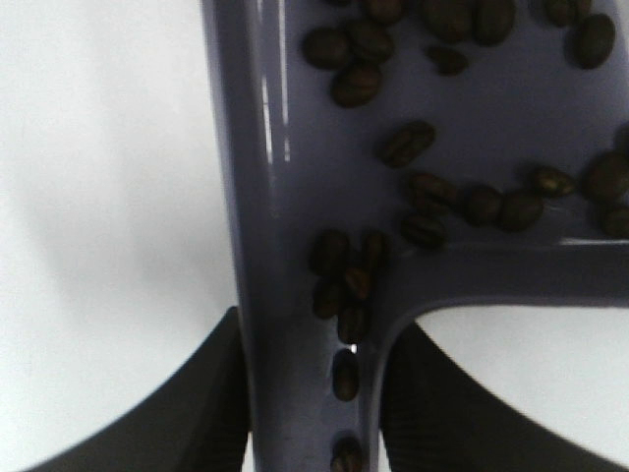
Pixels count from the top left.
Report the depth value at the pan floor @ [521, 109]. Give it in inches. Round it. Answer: 4 in.
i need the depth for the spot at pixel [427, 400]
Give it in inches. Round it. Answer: About 3 in from the camera.
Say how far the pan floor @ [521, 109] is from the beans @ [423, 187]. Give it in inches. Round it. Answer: Estimated: 1 in.
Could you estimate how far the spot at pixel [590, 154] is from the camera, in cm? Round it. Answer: Looks like 11 cm.
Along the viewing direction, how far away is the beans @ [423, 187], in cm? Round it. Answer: I'd say 11 cm.
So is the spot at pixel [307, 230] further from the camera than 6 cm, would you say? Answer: Yes
